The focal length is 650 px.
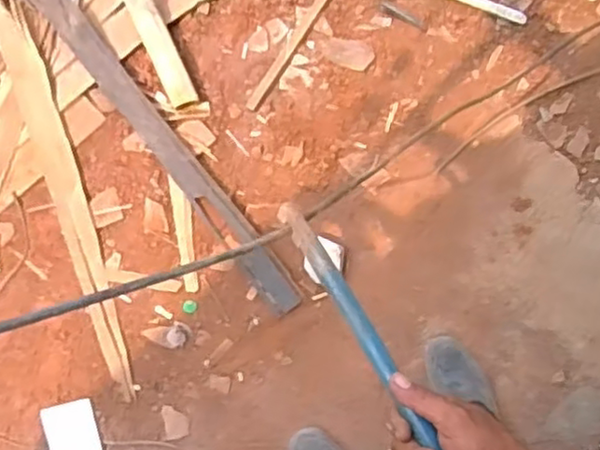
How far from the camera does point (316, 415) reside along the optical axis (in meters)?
1.33

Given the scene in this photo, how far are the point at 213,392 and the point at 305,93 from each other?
2.163 ft

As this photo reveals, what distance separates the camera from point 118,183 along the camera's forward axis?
4.850 feet

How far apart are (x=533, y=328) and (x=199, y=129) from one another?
0.82 meters

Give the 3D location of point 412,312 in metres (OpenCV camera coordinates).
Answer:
(0.236, 0.182, 1.325)

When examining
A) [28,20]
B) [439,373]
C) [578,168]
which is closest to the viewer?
[439,373]

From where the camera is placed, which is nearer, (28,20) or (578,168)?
(578,168)

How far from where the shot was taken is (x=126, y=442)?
4.493ft

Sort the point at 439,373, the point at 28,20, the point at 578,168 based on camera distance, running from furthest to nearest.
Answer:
1. the point at 28,20
2. the point at 578,168
3. the point at 439,373

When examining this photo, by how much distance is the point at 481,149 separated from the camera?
138.4cm

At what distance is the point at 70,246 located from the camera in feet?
4.81

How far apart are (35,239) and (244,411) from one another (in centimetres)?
54.6

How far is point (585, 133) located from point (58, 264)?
114.8cm

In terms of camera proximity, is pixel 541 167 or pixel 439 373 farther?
pixel 541 167

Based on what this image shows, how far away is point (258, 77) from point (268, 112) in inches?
3.25

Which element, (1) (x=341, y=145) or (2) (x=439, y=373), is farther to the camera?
(1) (x=341, y=145)

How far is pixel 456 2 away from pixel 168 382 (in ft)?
3.36

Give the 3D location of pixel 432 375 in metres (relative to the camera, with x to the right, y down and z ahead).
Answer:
(0.261, 0.298, 1.233)

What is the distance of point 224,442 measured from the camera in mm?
1361

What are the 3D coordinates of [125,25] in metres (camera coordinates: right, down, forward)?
(-0.343, -0.406, 1.549)

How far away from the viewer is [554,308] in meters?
1.27

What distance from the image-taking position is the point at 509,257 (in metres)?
1.31

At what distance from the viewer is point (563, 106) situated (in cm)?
139.2
